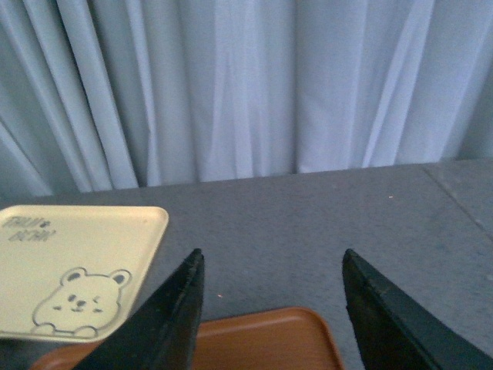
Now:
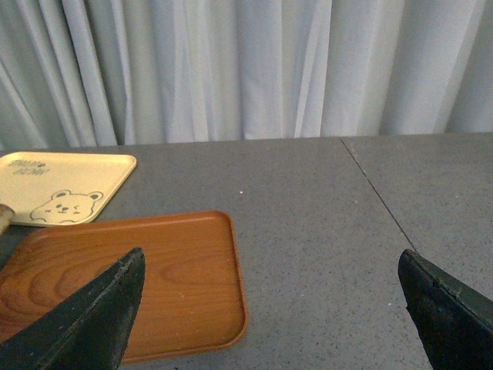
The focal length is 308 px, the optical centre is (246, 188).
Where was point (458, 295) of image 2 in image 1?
on the gripper
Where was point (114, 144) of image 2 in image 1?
[134, 186]
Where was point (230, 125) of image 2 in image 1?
[280, 155]
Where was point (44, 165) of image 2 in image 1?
[48, 224]
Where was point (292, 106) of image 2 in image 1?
[363, 131]
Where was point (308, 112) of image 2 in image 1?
[384, 137]
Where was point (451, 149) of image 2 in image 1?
out of view
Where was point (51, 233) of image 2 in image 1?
[66, 357]
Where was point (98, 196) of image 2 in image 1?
[124, 277]
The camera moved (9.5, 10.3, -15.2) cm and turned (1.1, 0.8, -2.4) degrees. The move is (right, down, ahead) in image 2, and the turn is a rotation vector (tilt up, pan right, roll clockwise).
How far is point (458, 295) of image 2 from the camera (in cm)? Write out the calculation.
Match in image 1: it moves with the camera, so can't triangulate
Depth by eye ≈ 7.5 cm
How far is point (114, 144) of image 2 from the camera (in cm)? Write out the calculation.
Match in image 1: (134, 186)
Lens distortion: small
Corrected for the turn = (134, 186) rotated by (-1.1, -0.8, 2.4) degrees = (129, 187)
Disparity in y = 187 - 144 = 43 px
Pixels from centre = 187 - 188 = -1 px
Depth = (focal length × move down - pixels from centre × move ahead) / disparity = (308 × 10.3 - (-1) × (-15.2)) / 43 = (3172.4 - 15.2) / 43 = 3157.2 / 43 = 73.4 cm
